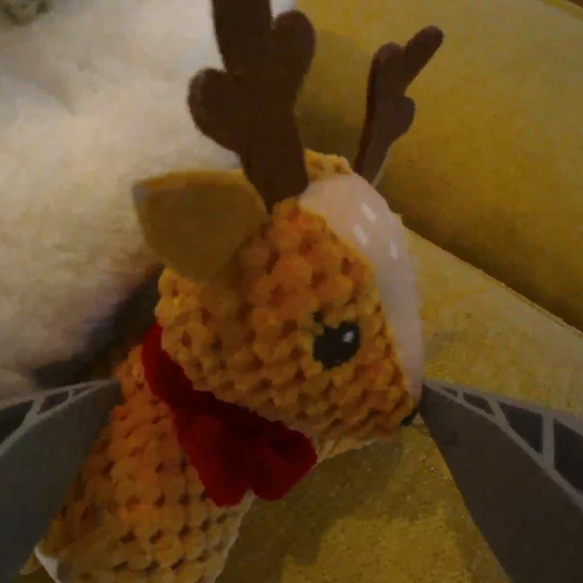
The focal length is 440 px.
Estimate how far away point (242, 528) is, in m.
0.150
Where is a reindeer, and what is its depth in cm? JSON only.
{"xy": [277, 363], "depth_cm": 8.6}
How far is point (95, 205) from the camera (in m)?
0.112
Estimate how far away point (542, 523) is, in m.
0.063
